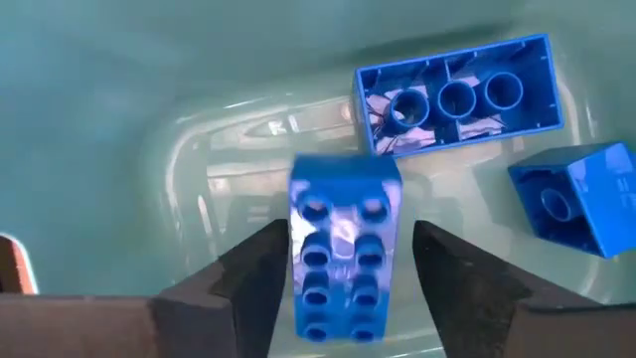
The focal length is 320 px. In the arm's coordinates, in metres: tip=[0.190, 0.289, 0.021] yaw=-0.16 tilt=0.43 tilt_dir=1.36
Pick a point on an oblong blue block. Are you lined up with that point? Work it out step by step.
Oblong blue block: pixel (343, 289)
Where the gripper would land: (350, 238)
Offset right in the picture ≈ -0.004 m
Offset up in the picture ≈ -0.013 m
Picture right, in the arm's axes = (cos(yaw), sin(yaw)) = (cos(-0.16), sin(-0.16)) = (0.987, -0.159)
Picture up, in the arm's axes = (-sin(yaw), cos(yaw)) = (0.159, 0.987)
Move = offset right × picture right + offset up × picture up = -0.004 × (0.987, -0.159) + (-0.013) × (0.159, 0.987) = (-0.006, -0.012) m
Goal = tip + move = (0.190, 0.289) + (-0.006, -0.012) = (0.184, 0.277) m
Distance to move = √((-0.006)² + (-0.012)²) = 0.013 m
Lined up (within 0.02 m)? 0.013 < 0.02, so yes
